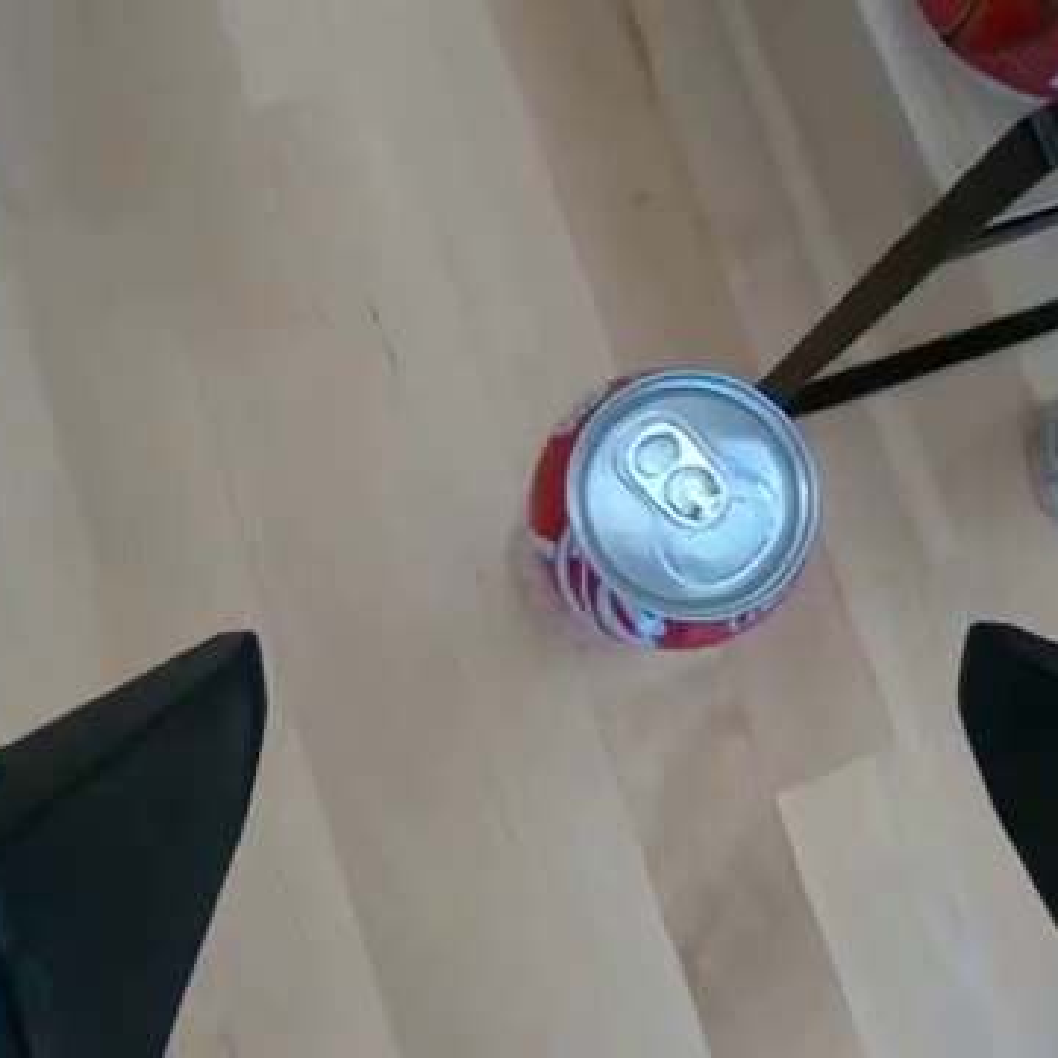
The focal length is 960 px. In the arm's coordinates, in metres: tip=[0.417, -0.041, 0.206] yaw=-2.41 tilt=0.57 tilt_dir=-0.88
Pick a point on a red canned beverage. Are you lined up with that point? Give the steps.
Red canned beverage: at (671, 527)
Spot straight below the gripper: (540, 719)
Error right in the image ≈ 0.022 m
Error up in the image ≈ 0.038 m
Image right, in the arm's axes = (cos(yaw), sin(yaw)) = (cos(-2.41), sin(-2.41)) = (-0.744, -0.668)
Image up, in the arm's axes = (-sin(yaw), cos(yaw)) = (0.668, -0.744)
Move = error right × image right + error up × image up = 0.022 × (-0.744, -0.668) + 0.038 × (0.668, -0.744) = (0.009, -0.043) m
New position = tip + move = (0.417, -0.041) + (0.009, -0.043) = (0.426, -0.084) m
Length of the move = √(0.009² + (-0.043)²) = 0.044 m
Lined up (within 0.02 m)? 0.044 ≥ 0.02, so no
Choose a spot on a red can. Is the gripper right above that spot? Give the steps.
Red can: at (1056, 45)
Spot straight below the gripper: (540, 719)
Error right in the image ≈ 0.088 m
Error up in the image ≈ 0.120 m
Image right, in the arm's axes = (cos(yaw), sin(yaw)) = (cos(-2.41), sin(-2.41)) = (-0.744, -0.668)
Image up, in the arm's axes = (-sin(yaw), cos(yaw)) = (0.668, -0.744)
Move = error right × image right + error up × image up = 0.088 × (-0.744, -0.668) + 0.120 × (0.668, -0.744) = (0.015, -0.148) m
New position = tip + move = (0.417, -0.041) + (0.015, -0.148) = (0.432, -0.189) m
Length of the move = √(0.015² + (-0.148)²) = 0.149 m
Lined up (within 0.02 m)? 0.149 ≥ 0.02, so no
